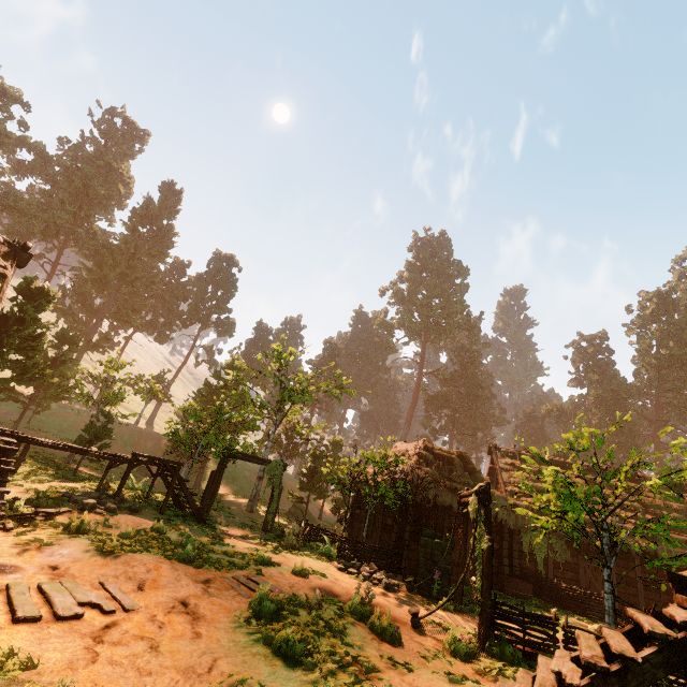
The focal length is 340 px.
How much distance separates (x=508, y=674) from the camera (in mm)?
6797

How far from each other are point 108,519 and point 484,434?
61.4 metres

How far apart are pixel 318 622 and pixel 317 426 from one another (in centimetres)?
2450

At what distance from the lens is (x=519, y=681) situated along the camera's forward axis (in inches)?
189

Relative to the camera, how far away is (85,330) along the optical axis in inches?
1742

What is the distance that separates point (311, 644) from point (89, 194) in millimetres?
51478

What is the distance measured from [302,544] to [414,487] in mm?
6293

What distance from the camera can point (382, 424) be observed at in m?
65.7

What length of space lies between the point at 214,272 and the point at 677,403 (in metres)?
69.5

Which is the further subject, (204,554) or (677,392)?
(677,392)

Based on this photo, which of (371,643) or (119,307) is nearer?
(371,643)

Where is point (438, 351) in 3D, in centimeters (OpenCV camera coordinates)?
(1908, 162, 6900)

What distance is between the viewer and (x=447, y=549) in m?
12.1

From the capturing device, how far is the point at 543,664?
4875mm

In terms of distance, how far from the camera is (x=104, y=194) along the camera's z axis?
44.3 m

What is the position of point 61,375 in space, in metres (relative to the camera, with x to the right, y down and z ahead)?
(-23.33, 2.62, 28.44)

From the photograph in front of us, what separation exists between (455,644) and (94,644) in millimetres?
6806

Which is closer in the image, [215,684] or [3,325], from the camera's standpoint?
[215,684]

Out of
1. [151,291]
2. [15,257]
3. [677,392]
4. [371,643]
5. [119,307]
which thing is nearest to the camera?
[371,643]

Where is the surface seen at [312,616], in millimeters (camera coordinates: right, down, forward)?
(-615, 5490, 6902)

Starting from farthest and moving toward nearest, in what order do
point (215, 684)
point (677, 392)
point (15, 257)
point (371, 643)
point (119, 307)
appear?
1. point (677, 392)
2. point (119, 307)
3. point (15, 257)
4. point (371, 643)
5. point (215, 684)

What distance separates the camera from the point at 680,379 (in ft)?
174

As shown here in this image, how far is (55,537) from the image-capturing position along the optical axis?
27.6ft
